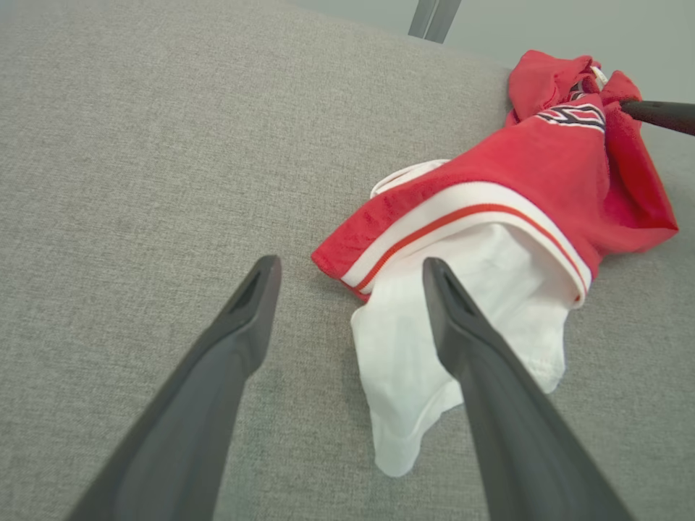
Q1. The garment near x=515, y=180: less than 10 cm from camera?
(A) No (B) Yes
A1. (A)

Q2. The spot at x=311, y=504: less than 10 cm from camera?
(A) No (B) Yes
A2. (A)

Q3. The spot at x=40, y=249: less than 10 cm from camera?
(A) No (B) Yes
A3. (A)

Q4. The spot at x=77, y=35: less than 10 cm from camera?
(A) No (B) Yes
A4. (A)

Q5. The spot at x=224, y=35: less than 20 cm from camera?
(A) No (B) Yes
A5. (A)

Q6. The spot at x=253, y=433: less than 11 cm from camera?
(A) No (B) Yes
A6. (A)

